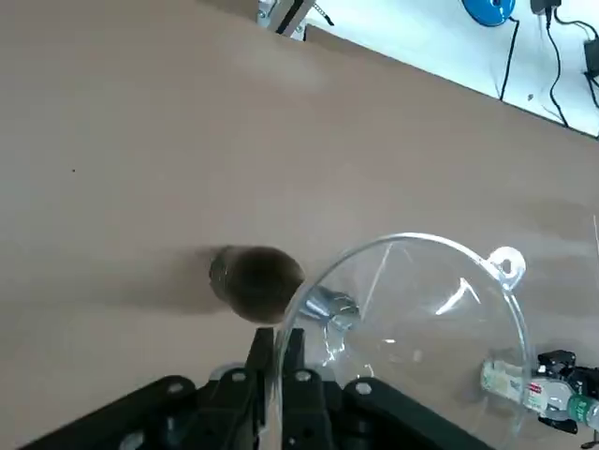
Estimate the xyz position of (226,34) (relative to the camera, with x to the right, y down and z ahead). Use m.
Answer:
(-0.108, -0.281, 0.518)

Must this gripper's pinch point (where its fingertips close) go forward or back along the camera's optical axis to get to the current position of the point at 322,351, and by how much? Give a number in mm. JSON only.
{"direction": "forward", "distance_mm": 23}

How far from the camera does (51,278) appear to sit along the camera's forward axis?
42.7 centimetres

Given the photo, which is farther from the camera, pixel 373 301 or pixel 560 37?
pixel 560 37

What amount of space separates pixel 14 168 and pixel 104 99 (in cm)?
13.0

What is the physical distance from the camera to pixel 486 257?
2.318 ft

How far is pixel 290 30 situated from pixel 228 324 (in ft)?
1.45

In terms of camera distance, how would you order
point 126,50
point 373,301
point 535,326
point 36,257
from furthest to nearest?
point 535,326 → point 126,50 → point 36,257 → point 373,301

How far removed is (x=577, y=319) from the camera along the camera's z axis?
81.1 centimetres

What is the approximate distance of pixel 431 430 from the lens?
8.5 centimetres

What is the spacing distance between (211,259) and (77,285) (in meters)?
0.16

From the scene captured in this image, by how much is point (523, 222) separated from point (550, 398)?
341mm

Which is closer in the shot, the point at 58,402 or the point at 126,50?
the point at 58,402

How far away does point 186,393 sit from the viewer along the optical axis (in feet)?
0.34

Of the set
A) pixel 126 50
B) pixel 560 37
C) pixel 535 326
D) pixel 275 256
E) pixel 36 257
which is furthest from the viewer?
pixel 560 37

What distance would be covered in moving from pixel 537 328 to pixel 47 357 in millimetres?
866

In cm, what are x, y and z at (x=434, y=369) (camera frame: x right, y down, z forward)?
(7.4, 7.7, 20.0)

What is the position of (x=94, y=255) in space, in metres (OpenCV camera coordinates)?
(-0.255, 0.031, 0.445)

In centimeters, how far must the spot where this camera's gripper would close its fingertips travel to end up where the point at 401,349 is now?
7.9

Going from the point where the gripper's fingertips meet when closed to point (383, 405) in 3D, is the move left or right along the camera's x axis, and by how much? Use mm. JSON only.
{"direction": "right", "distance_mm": 30}

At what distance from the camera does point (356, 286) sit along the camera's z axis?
18.5 centimetres

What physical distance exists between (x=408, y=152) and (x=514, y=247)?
12.50 inches

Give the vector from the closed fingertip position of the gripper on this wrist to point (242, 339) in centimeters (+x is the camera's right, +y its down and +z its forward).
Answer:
(-7.4, 10.5, 35.8)

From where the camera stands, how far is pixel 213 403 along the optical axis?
0.308 feet

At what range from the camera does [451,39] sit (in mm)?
690

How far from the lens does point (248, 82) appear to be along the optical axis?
529mm
